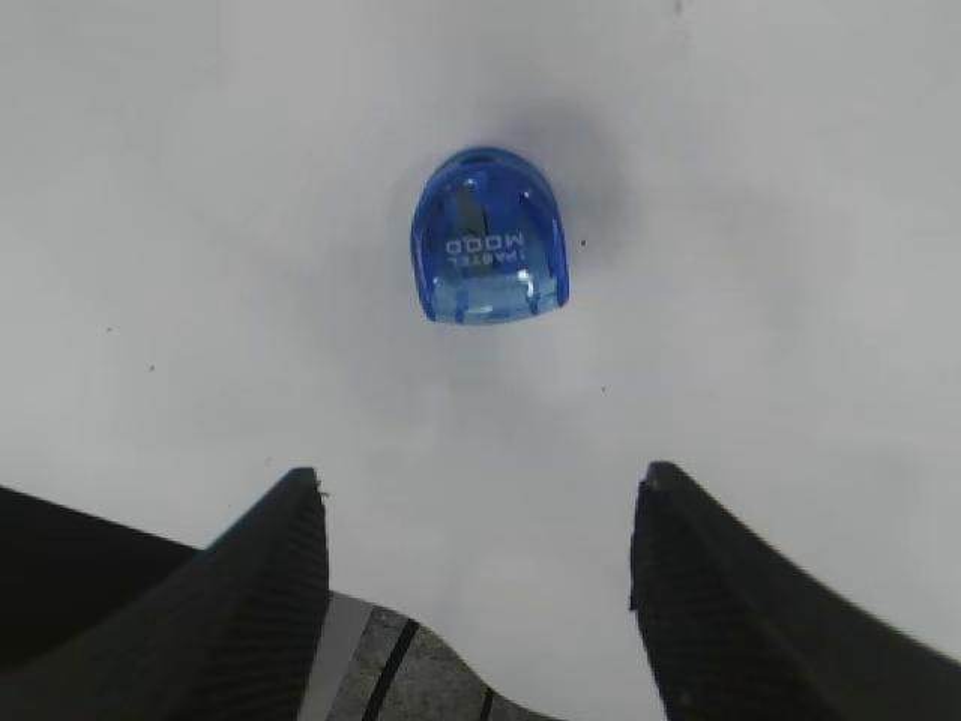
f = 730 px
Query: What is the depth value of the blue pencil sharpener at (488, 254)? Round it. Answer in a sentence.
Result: Measured from the camera, the blue pencil sharpener at (488, 254) is 7 inches away.
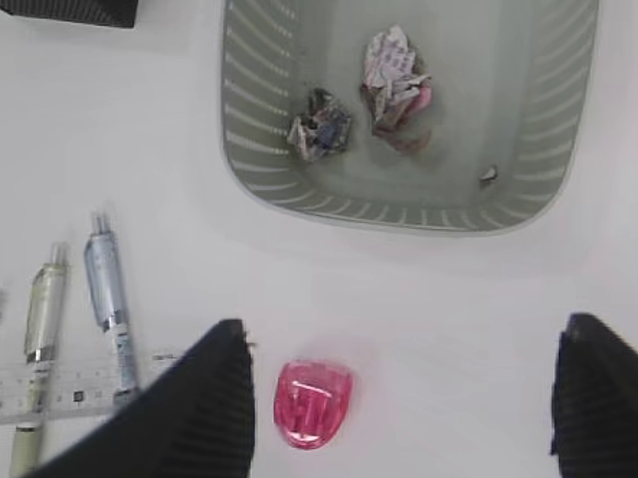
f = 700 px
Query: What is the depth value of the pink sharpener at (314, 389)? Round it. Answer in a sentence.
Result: Measured from the camera, the pink sharpener at (314, 389) is 14 inches away.
